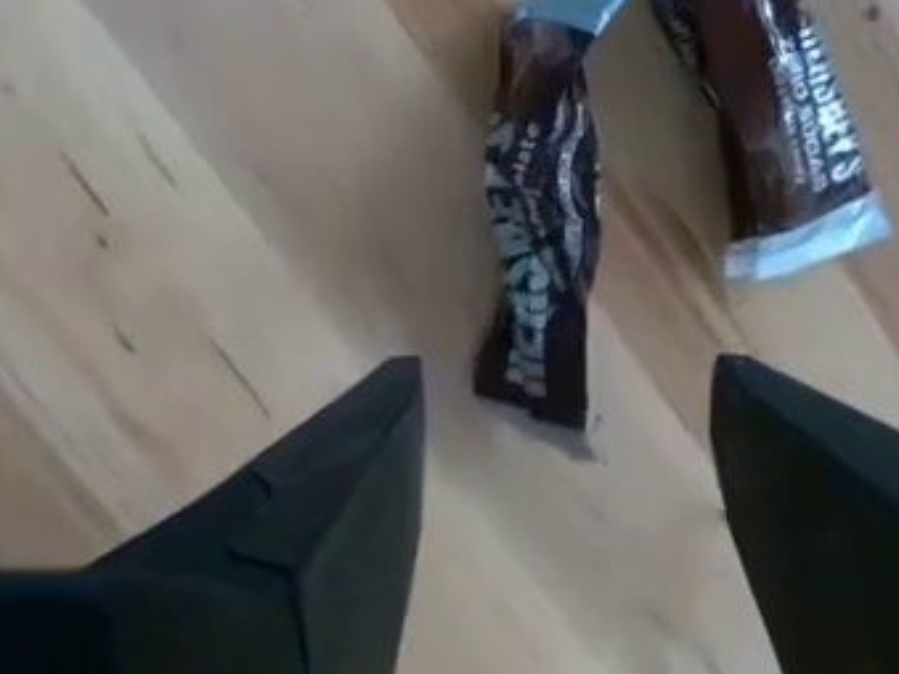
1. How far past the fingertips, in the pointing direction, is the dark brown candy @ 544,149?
about 5.0 cm
